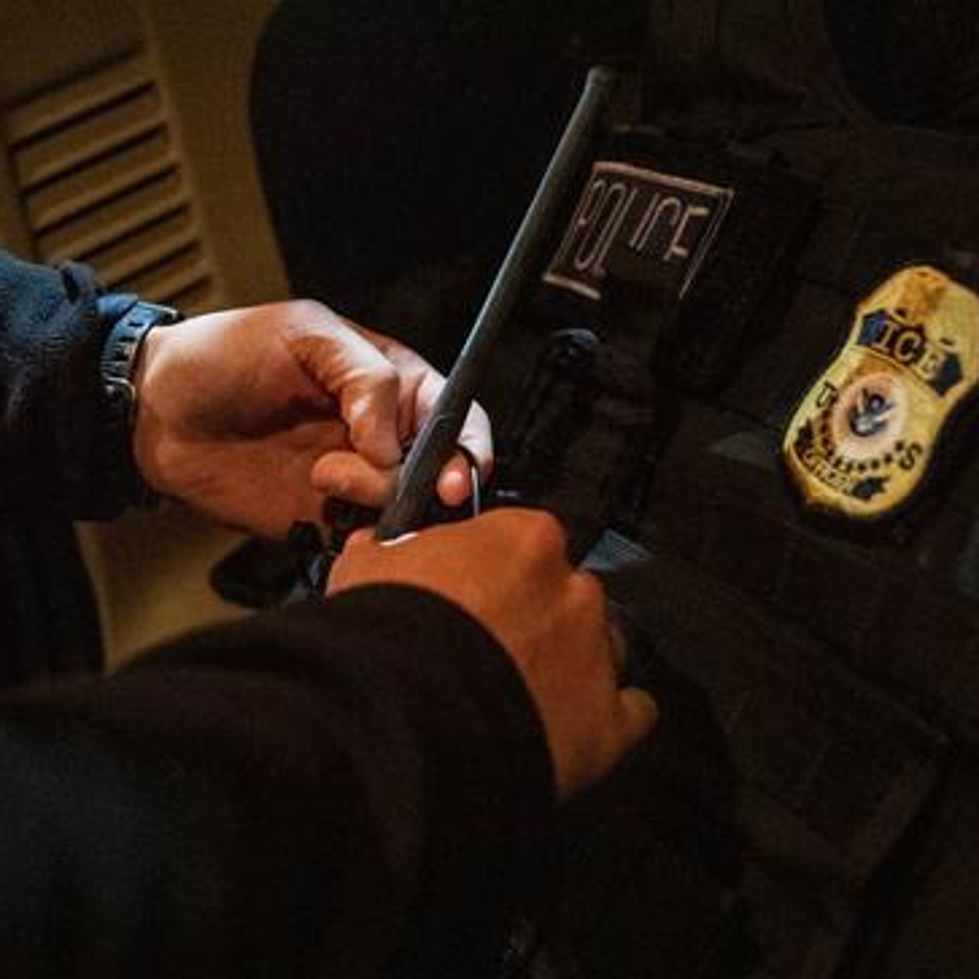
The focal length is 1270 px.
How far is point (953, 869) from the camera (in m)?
0.397
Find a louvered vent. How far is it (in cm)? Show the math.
Location: (111, 184)
Edges: (57, 87), (187, 311)
Size in pixels = sqrt((187 - 57)^2 + (311 - 87)^2) = 259 px
Actual size: about 11.8 cm
Distance = focal length * actual size / size in pixels = 1270 * 11.8 / 259 = 57.9 cm
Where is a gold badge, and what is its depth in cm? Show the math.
Location: (888, 395)
Edges: (821, 508), (953, 279)
Size in pixels = sqrt((953 - 821)^2 + (508 - 279)^2) = 264 px
Actual size: about 8.6 cm
Distance = focal length * actual size / size in pixels = 1270 * 8.6 / 264 = 41.4 cm
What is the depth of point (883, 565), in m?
0.412
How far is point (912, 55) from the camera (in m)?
0.480
